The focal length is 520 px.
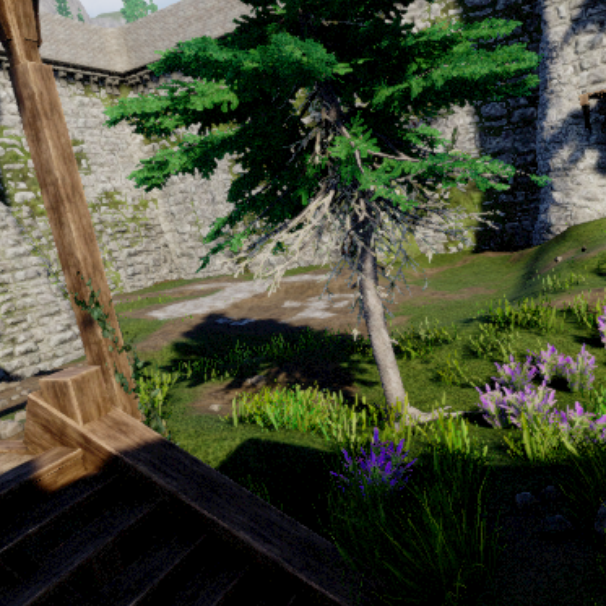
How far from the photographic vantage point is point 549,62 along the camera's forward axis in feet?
63.1

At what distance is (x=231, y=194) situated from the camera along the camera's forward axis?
8713mm

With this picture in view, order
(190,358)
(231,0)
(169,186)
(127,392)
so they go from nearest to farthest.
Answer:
(127,392)
(190,358)
(231,0)
(169,186)

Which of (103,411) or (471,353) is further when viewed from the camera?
(471,353)

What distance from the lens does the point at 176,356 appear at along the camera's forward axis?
16.7m

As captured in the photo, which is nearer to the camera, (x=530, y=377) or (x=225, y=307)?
(x=530, y=377)

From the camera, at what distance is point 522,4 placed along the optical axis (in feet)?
71.1

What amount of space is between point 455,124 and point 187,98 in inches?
821

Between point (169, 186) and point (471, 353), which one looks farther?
point (169, 186)

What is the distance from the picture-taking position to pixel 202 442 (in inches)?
269

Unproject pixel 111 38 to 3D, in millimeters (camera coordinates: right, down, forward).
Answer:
(-11315, -16050, 32782)

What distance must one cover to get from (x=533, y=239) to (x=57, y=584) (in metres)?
22.3

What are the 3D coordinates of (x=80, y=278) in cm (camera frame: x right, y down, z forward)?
(-234, -28, 598)

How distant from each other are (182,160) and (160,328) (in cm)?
1472

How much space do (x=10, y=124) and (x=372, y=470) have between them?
2970 cm

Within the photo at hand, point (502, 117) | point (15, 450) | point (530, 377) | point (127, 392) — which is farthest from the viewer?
point (502, 117)

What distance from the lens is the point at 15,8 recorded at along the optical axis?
5.57 meters

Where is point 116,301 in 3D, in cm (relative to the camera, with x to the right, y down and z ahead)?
(-915, -14, 2775)

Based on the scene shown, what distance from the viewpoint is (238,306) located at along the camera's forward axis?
22335 millimetres

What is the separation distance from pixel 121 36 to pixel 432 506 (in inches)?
1410

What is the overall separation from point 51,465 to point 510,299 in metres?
13.4

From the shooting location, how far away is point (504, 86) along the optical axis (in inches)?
258

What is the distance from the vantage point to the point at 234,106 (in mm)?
6836
